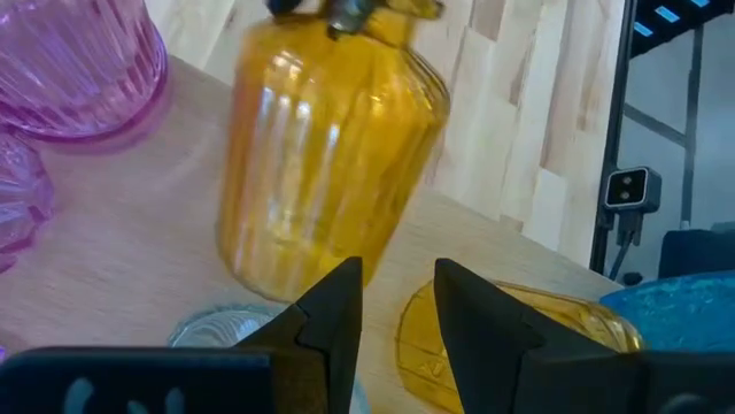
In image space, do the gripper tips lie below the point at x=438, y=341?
no
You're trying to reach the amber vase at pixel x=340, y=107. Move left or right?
left
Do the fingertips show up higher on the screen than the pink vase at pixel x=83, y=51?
no
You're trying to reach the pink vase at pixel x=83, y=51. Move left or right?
left
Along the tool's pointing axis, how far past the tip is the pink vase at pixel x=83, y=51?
0.007 metres
